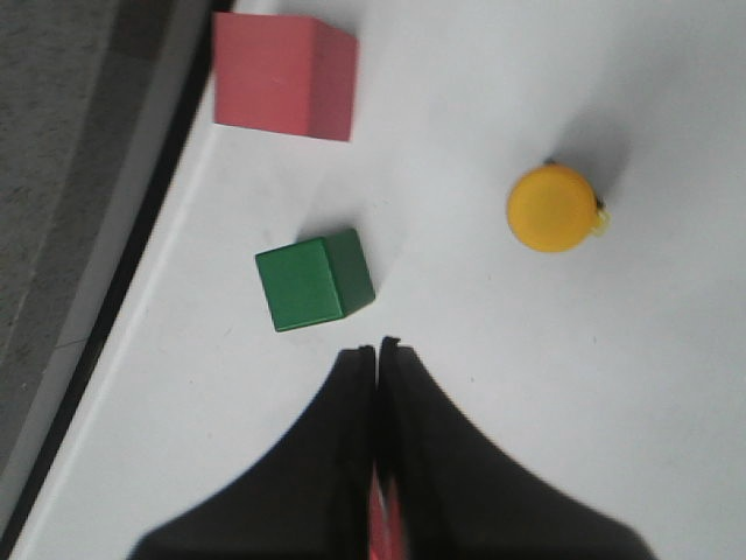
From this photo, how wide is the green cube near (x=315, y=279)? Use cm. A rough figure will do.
Looks like 6 centimetres.

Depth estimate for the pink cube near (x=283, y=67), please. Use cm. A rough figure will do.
30 centimetres or so.

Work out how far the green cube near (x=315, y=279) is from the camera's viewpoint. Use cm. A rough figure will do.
It's roughly 33 centimetres from the lens.

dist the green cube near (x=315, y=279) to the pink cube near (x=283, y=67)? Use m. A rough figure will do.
About 0.12 metres.

